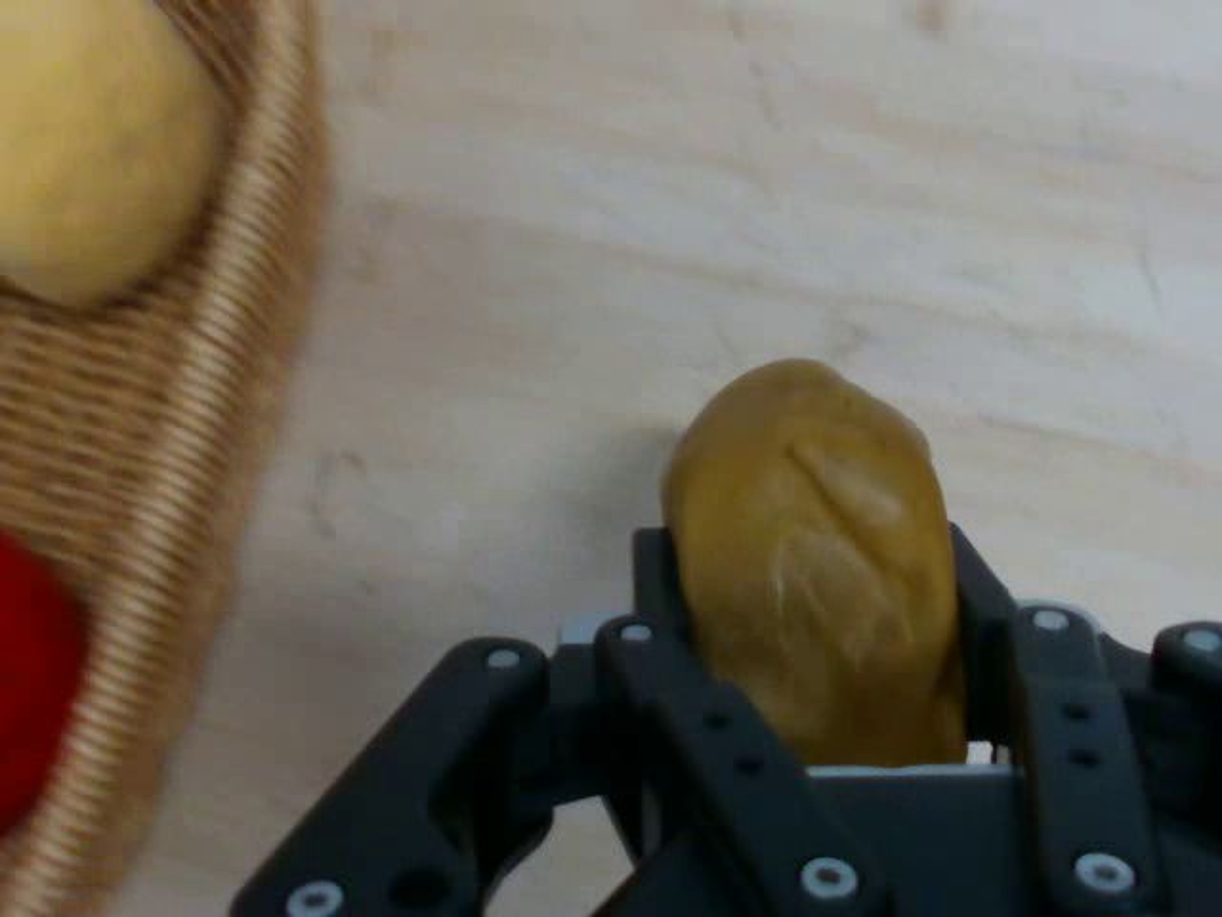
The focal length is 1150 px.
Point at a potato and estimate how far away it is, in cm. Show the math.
Position in the image: (820, 556)
Edges: (678, 576), (952, 553)
Size in the image = sqrt((952 - 678)^2 + (576 - 553)^2) = 275 px
Physical size ≈ 3.9 cm
Depth = focal length * physical size / size in the image = 1150 * 3.9 / 275 = 16.3 cm
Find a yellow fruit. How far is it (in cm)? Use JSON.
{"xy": [86, 144], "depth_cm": 23.8}
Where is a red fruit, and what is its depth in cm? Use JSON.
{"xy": [29, 667], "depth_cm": 24.3}
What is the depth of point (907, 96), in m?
0.29
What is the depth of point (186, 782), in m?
0.26
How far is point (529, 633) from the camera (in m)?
0.26
